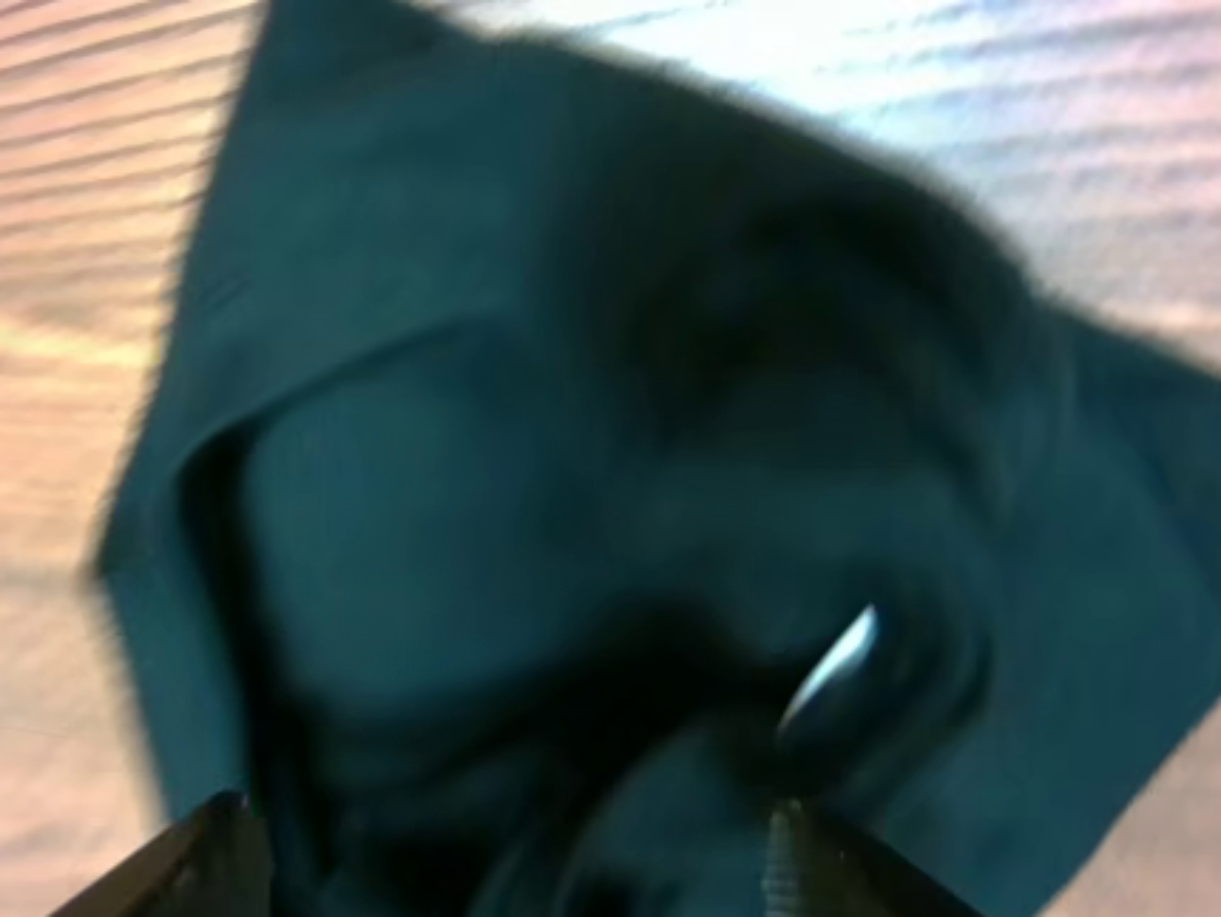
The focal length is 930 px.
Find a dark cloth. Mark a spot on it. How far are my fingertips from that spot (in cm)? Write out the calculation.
Where the fingertips would meet: at (512, 845), depth ≈ 9.5 cm
Dark cloth: at (626, 396), depth ≈ 21.5 cm
Forward = object depth - fingertip depth = 21.5 - 9.5 = 12.0 cm
Right of the fingertips ≈ 2.6 cm
Down from the fingertips ≈ -6.1 cm
Distance = √(forward² + right² + down²) = √(12.0² + 2.6² + (-6.1)²) = 13.7 cm
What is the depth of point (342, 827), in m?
0.261
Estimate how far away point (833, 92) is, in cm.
19.1
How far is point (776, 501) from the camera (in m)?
0.213
